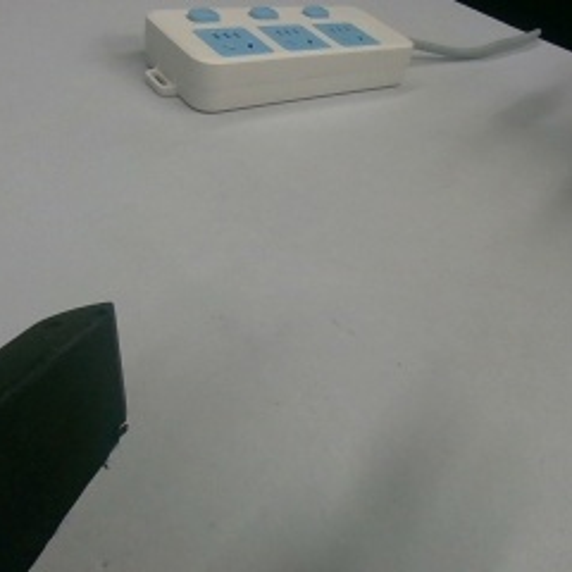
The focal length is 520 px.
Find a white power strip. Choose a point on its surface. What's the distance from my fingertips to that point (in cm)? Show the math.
Where the fingertips would meet: at (370, 320), depth: about 11.4 cm
White power strip: at (237, 58), depth: about 26.9 cm
Ahead = object depth - fingertip depth = 26.9 - 11.4 = 15.5 cm
Right of the fingertips: about -5.6 cm
Down from the fingertips: about -12.7 cm
Distance = sqrt(ahead^2 + right^2 + down^2) = sqrt(15.5^2 + (-5.6)^2 + (-12.7)^2) = 20.8 cm
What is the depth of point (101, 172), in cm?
22.7
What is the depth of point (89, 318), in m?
0.081
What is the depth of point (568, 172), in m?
0.328
